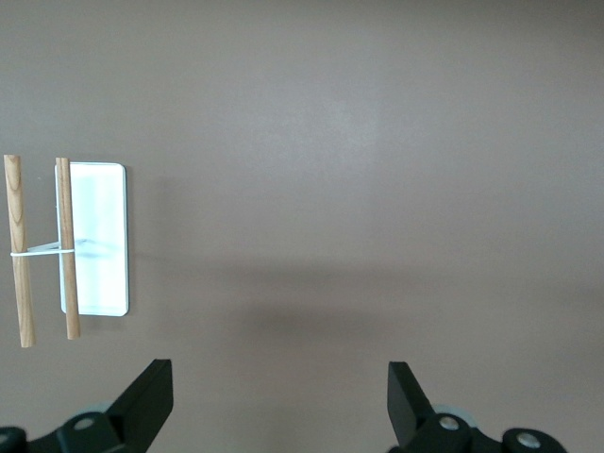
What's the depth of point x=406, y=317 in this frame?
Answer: Approx. 569 millimetres.
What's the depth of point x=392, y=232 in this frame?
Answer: Approx. 553 millimetres.
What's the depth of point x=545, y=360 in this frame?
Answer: Approx. 569 millimetres.
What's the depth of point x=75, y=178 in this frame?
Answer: Approx. 558 millimetres.
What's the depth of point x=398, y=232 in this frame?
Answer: Approx. 553 millimetres.
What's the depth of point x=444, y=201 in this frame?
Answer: Approx. 545 millimetres.
